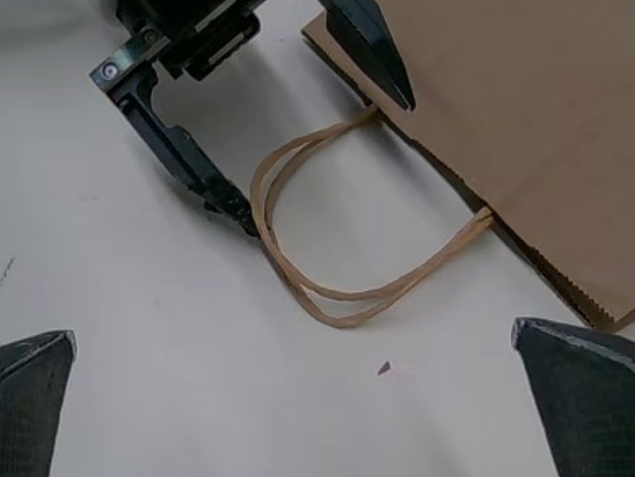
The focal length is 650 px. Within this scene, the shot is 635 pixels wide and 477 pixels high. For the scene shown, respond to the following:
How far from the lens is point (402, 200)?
280 mm

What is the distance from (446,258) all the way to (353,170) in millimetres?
56

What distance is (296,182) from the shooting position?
0.279 meters

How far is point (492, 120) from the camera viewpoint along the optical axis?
283mm

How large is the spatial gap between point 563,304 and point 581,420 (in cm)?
18.1

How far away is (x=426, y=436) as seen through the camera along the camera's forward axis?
223 millimetres

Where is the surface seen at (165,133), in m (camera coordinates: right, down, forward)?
(-0.056, -0.039, 0.237)

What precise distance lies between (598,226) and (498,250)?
0.120 feet

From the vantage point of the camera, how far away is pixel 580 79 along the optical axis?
0.895ft

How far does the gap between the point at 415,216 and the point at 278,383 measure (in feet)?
0.311

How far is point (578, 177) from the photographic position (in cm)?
26.3

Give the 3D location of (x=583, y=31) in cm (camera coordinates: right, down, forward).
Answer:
(10.5, -8.2, 27.7)

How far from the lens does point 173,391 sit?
22.1cm

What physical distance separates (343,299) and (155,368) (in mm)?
75

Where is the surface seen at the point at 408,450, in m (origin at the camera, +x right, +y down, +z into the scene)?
(0.031, 0.072, 0.219)

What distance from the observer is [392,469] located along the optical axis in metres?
0.215

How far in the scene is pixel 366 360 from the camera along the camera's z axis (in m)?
0.236

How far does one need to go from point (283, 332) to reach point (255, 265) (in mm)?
31
